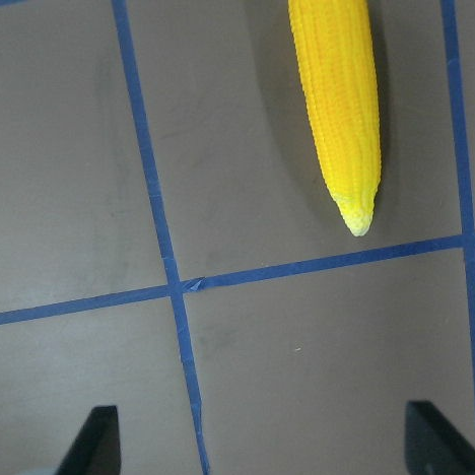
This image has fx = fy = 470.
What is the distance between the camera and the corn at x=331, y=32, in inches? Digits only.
12.1
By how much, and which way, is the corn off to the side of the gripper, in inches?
right: 2.2
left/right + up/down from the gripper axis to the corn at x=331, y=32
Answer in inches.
right: 2.2 / up: 7.1
